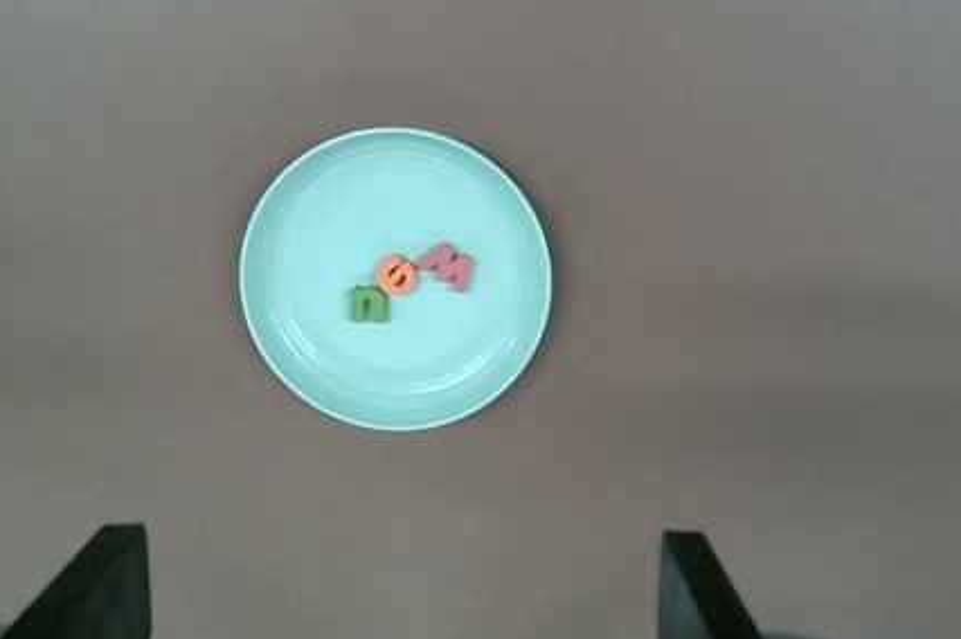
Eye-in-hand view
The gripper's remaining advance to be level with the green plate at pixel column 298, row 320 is 16 inches.
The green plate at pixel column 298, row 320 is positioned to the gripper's left.
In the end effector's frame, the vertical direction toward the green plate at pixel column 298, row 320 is down.
